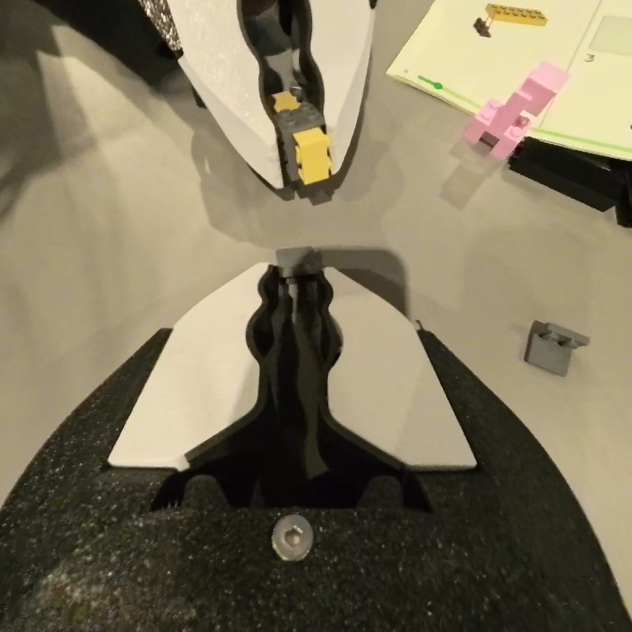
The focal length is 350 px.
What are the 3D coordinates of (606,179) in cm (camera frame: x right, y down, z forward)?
(13.6, -6.5, 16.9)

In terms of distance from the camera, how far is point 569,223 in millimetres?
171

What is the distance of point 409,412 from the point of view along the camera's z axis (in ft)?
0.24

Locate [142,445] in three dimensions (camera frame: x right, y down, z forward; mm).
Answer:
(-33, 24, 65)

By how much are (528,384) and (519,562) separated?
0.11m

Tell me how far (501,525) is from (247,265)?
0.414ft

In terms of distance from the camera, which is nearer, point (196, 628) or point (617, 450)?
point (196, 628)

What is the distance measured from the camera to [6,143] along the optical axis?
0.16 m

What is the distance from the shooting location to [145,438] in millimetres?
66

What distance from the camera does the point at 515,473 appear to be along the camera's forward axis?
0.07 metres

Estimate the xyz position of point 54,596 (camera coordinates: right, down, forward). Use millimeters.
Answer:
(-33, 35, 44)

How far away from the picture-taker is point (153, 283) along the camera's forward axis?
14.9 centimetres

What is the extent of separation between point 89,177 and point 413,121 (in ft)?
0.54

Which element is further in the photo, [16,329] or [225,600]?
[16,329]

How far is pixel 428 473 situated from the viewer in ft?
0.21

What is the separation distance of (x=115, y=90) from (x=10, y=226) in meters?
0.09

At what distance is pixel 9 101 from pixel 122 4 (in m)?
0.09

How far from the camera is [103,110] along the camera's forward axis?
0.17 meters

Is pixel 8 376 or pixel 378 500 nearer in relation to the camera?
pixel 378 500

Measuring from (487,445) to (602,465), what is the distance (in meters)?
0.11

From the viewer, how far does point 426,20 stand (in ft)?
0.65
